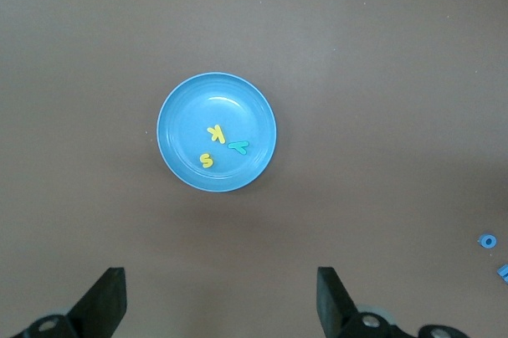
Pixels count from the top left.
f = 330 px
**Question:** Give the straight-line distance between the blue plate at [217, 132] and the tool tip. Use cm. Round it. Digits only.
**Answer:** 40

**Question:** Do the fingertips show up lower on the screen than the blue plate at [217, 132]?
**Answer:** yes

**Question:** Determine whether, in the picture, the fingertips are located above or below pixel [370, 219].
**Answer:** below

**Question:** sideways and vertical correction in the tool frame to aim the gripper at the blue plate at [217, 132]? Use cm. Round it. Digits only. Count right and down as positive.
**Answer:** (-3, -6)

